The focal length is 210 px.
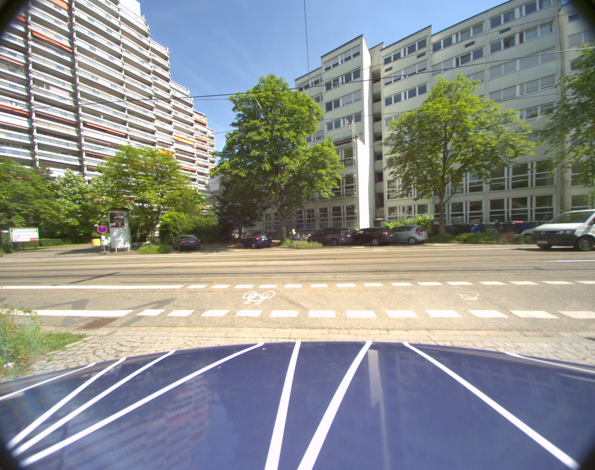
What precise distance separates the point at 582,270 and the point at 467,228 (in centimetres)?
1625

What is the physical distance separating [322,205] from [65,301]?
78.2 ft

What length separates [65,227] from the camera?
33384mm

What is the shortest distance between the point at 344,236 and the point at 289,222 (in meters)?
15.9

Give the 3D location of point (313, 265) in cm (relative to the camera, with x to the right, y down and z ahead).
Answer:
(73, 138, 946)

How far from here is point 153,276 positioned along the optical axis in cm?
840

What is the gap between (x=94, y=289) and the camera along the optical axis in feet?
22.2

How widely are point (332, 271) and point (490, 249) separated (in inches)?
476

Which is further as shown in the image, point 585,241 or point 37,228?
point 37,228

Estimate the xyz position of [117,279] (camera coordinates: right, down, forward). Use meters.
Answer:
(-6.85, 1.70, 7.96)

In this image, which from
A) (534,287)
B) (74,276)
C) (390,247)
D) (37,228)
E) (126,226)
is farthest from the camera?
(37,228)

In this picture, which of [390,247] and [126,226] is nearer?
[390,247]

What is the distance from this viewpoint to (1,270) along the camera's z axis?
11747mm

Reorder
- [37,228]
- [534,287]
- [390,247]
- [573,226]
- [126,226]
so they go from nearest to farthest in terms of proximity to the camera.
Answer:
[534,287] < [573,226] < [390,247] < [126,226] < [37,228]

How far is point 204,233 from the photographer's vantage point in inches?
956

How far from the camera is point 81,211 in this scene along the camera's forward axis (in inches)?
1409

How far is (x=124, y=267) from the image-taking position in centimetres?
1086

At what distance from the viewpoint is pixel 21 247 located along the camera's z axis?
2996cm

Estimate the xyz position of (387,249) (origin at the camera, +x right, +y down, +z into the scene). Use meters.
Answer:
(6.40, 1.05, 14.91)

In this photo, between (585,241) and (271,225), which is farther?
(271,225)

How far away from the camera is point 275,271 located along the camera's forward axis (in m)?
8.17

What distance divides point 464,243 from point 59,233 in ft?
173

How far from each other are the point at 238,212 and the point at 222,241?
15.7 feet
